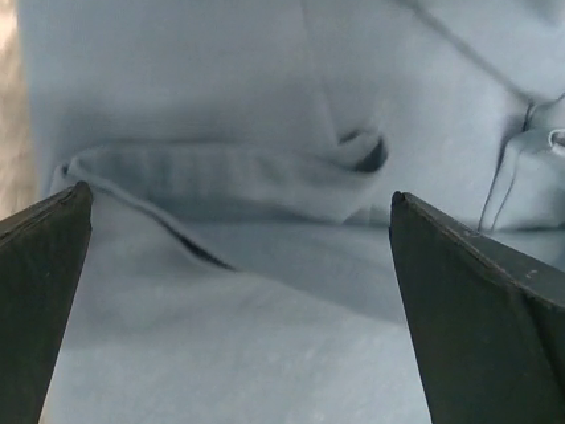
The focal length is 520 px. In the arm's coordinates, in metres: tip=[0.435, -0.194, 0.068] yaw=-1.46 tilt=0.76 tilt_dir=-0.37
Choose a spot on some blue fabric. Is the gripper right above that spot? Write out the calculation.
Blue fabric: at (290, 23)
Going straight down, the gripper lands at: (190, 158)
Gap right in the picture: about 0.040 m
Gap up in the picture: about 0.050 m
Picture right, in the arm's axes = (cos(yaw), sin(yaw)) = (cos(-1.46), sin(-1.46)) = (0.111, -0.994)
Picture up, in the arm's axes = (-sin(yaw), cos(yaw)) = (0.994, 0.111)
Move = gap right * picture right + gap up * picture up = 0.040 * (0.111, -0.994) + 0.050 * (0.994, 0.111) = (0.054, -0.034) m
Target = tip + move = (0.435, -0.194) + (0.054, -0.034) = (0.489, -0.228) m
Length of the move = sqrt(0.054^2 + (-0.034)^2) = 0.064 m
Lined up (within 0.02 m)? 0.064 >= 0.02, so no
